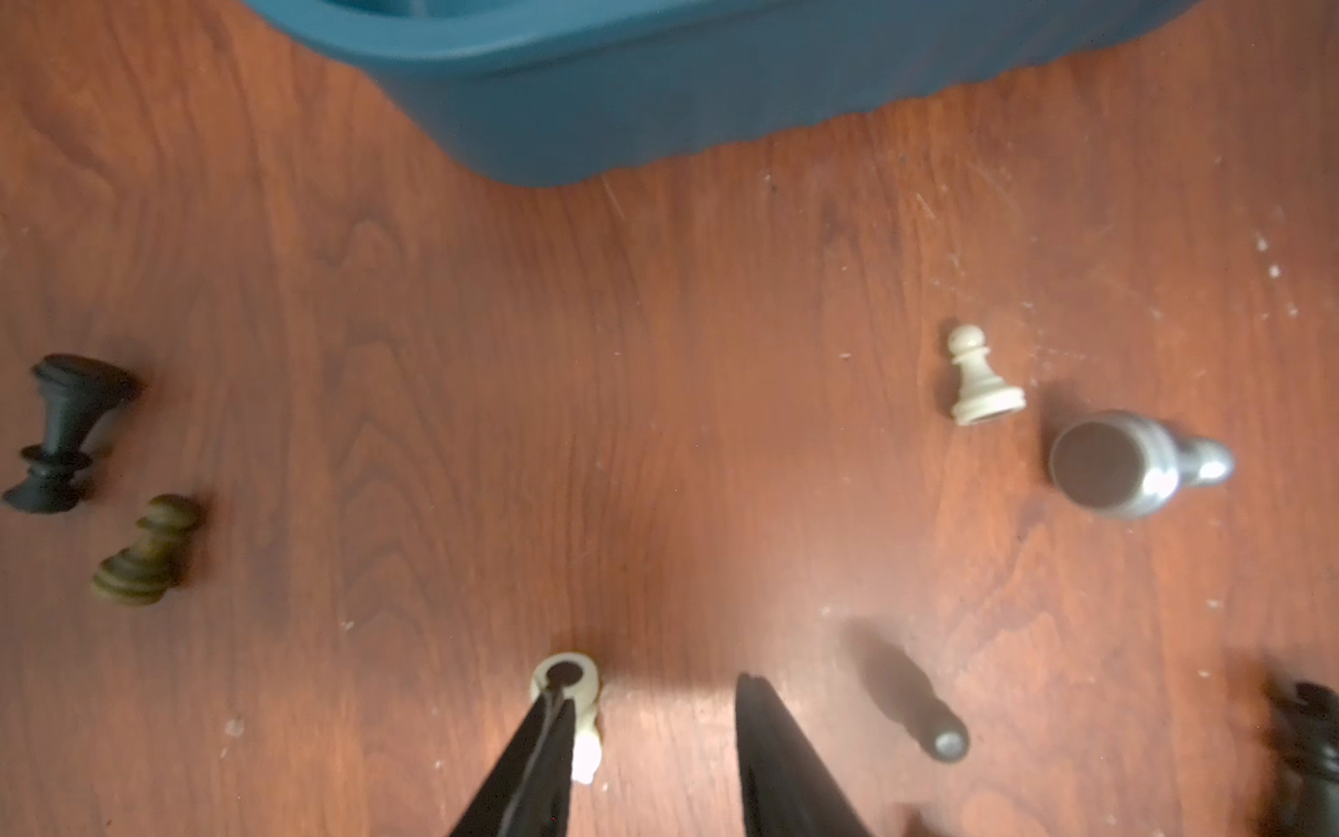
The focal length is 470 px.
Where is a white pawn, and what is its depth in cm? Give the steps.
Pixel: (987, 399)
Edges: (964, 324), (992, 418)
Apparent span = √((992 - 964)² + (418 - 324)²) = 98 px
True span ≈ 2.6 cm
Depth = focal length × true span / apparent span = 470 × 2.6 / 98 = 12.5 cm
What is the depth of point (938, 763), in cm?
13.6
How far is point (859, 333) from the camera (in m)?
0.138
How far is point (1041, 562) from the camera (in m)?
0.134
